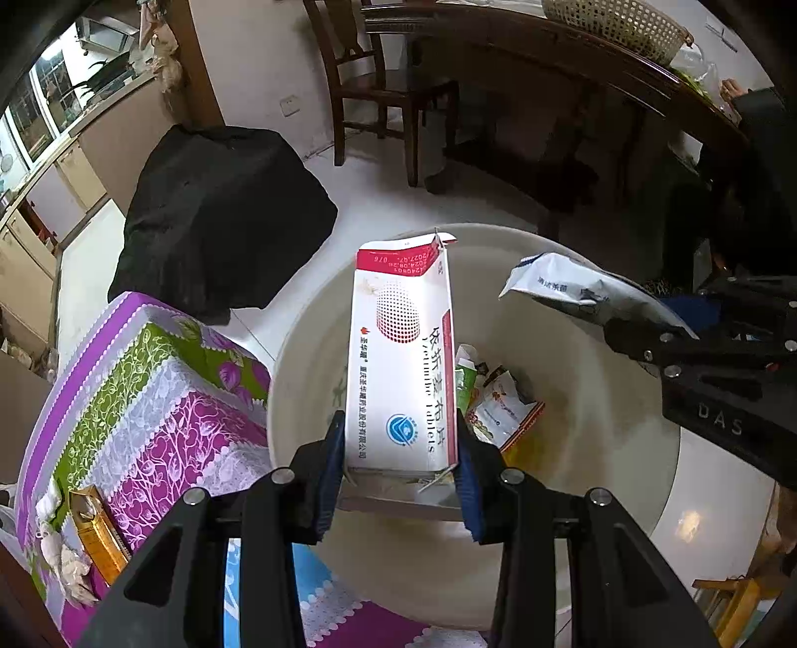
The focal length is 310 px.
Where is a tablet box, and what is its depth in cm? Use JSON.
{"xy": [404, 359], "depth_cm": 12.2}
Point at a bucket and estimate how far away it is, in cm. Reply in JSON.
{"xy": [299, 379], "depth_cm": 16.5}
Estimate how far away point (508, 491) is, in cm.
7.0
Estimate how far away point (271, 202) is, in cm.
87.4
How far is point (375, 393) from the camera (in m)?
0.115
